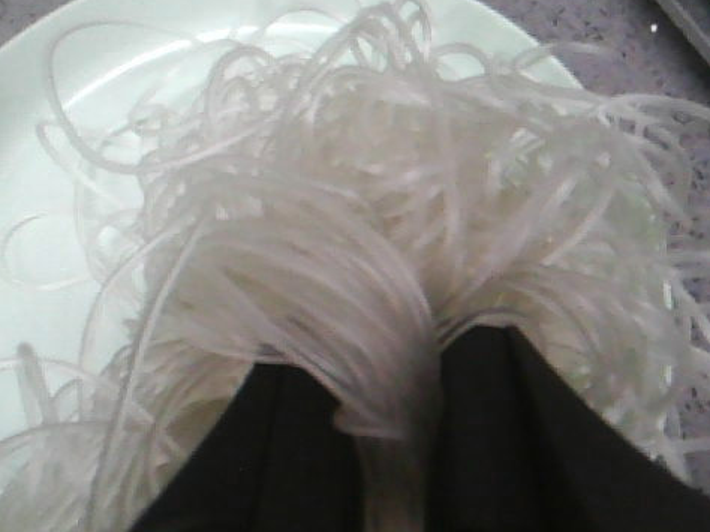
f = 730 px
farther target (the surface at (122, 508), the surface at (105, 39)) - the surface at (105, 39)
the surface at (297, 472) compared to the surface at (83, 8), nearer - the surface at (297, 472)
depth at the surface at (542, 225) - 12.8 cm
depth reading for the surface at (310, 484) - 8.2 cm
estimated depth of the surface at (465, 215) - 12.3 cm
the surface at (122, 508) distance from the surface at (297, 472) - 5.9 cm
